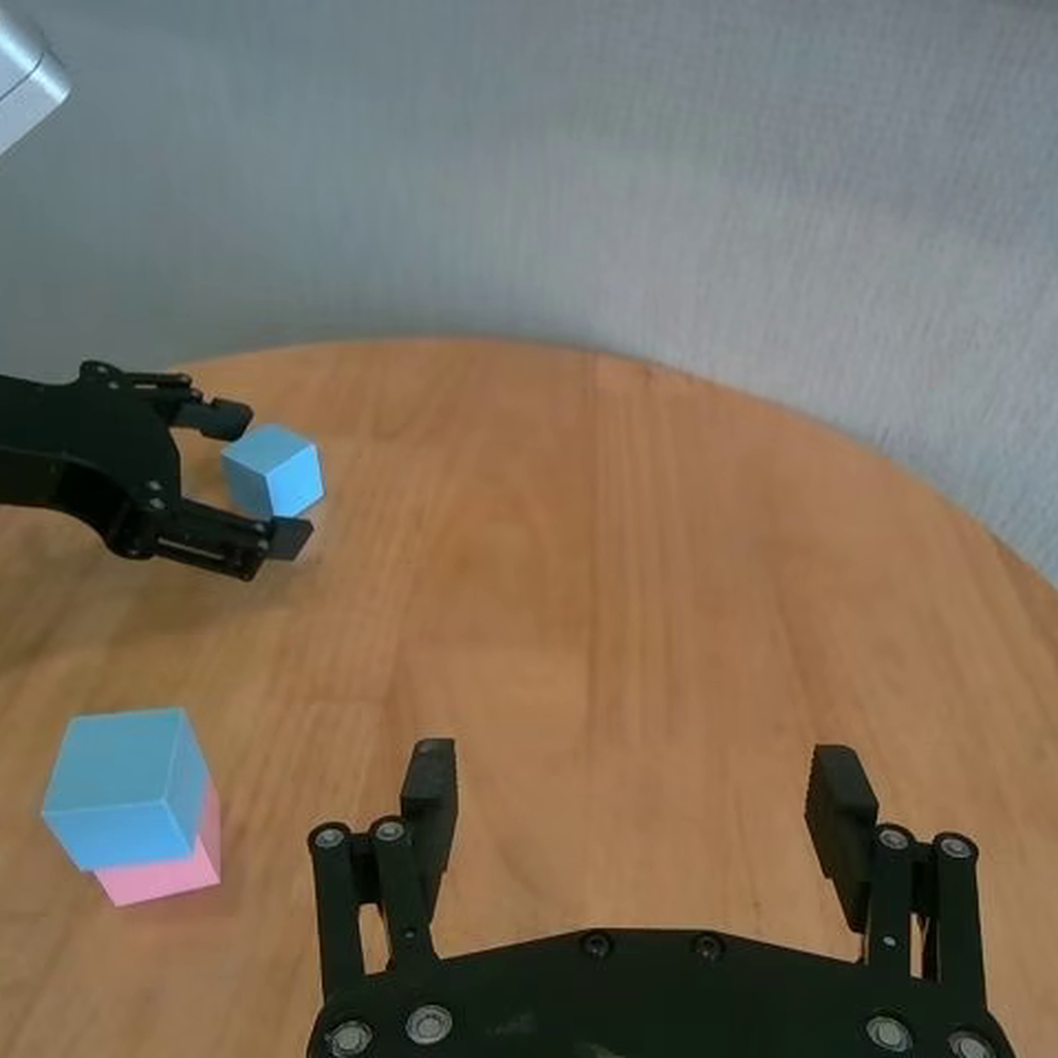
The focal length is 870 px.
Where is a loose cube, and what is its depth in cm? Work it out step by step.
Pixel: (272, 470)
Opposite edges: (226, 477), (320, 465)
Apparent size = sqrt((320 - 226)^2 + (477 - 465)^2) = 95 px
Real size ≈ 4.1 cm
Depth = focal length * real size / apparent size = 870 * 4.1 / 95 = 37.5 cm
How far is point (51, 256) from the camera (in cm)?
78.4
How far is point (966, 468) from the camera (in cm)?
46.3
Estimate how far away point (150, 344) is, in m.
0.785
